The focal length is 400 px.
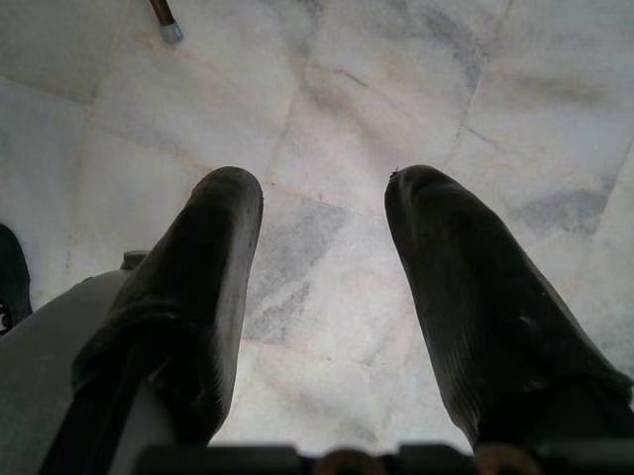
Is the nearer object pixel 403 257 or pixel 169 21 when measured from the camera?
pixel 403 257

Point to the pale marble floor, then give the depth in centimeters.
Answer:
[376,89], 64.7 centimeters

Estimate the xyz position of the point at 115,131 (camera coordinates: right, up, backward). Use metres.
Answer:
(-0.297, 0.145, -0.591)

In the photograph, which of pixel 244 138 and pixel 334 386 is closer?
pixel 244 138

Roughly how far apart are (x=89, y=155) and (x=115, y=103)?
3.41 inches

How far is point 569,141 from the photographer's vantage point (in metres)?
0.715

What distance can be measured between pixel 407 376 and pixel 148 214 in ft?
1.678

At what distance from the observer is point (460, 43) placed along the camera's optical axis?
66.4 centimetres

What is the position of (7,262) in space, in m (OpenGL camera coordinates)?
(-0.441, -0.050, -0.569)

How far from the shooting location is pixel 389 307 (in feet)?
2.237

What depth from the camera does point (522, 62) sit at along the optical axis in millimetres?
686

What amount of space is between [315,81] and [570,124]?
469mm

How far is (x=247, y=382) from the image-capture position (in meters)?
0.656

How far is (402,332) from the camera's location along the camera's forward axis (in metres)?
0.689

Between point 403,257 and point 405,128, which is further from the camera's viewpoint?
point 405,128

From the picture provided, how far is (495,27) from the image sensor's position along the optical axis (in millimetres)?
673

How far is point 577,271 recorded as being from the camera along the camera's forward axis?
74.0 centimetres
